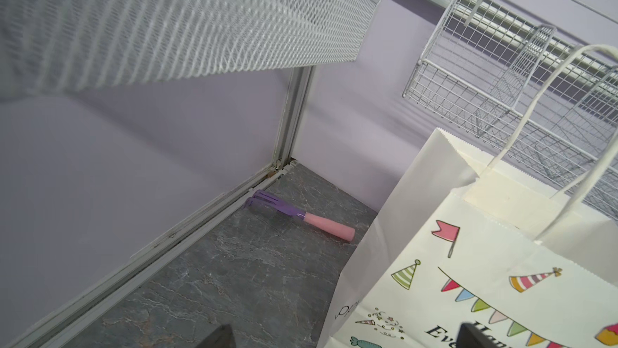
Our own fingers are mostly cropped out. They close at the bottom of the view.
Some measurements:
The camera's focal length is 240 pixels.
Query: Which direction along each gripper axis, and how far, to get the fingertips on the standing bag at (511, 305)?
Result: right by 12.2 cm / down by 5.0 cm / forward by 5.8 cm
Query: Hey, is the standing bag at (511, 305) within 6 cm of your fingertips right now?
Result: no
